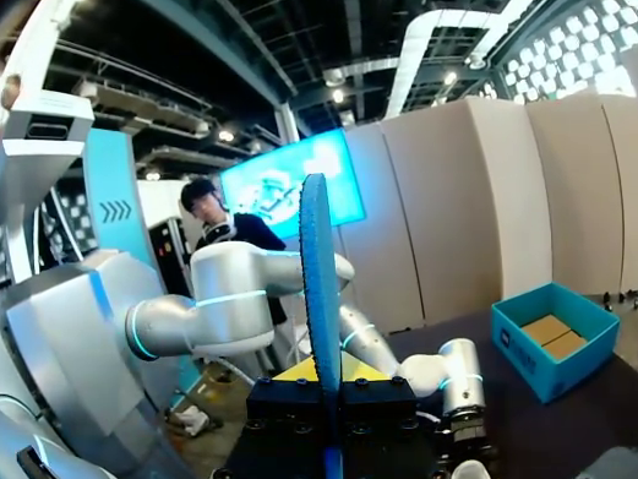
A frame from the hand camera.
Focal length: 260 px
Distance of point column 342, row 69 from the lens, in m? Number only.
4.14
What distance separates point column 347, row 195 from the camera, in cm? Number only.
169
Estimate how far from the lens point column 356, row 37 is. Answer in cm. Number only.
343
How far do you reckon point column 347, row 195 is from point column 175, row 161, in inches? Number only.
178
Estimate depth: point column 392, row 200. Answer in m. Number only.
1.92
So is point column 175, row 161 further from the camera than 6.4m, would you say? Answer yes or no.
No
